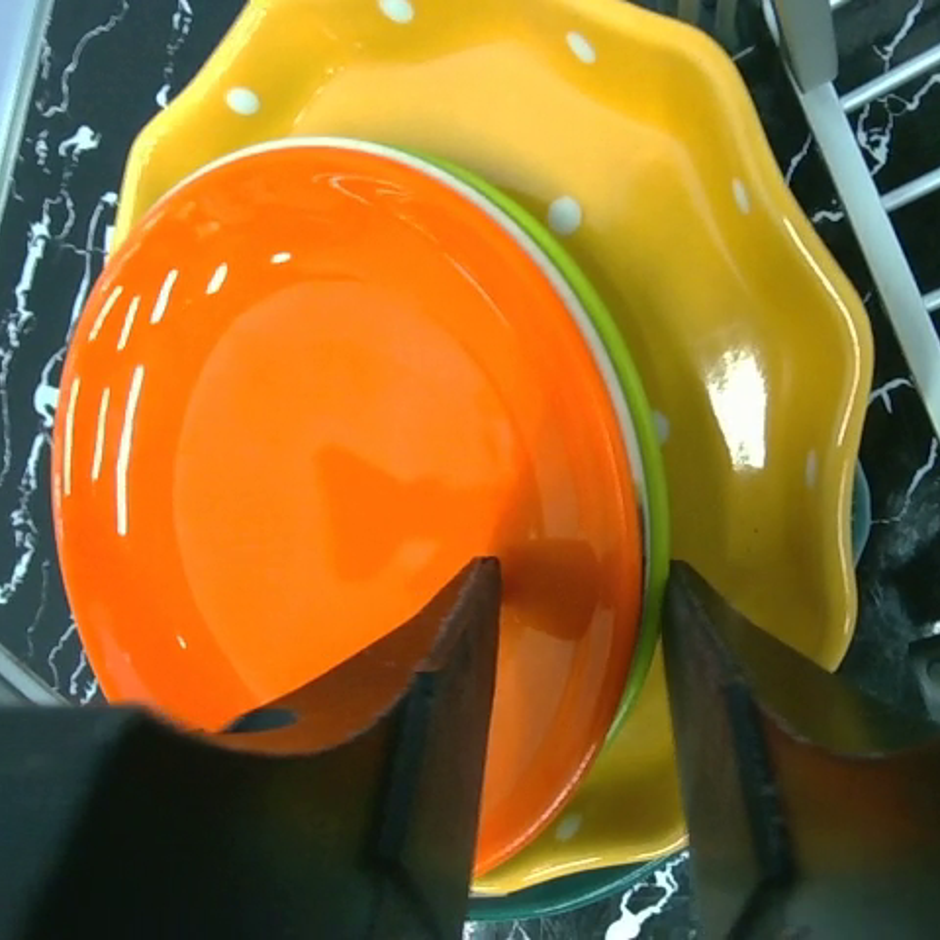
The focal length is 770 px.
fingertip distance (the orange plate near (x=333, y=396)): 6.3cm
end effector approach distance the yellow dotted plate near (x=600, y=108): 6.2cm
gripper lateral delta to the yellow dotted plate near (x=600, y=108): right by 0.4cm
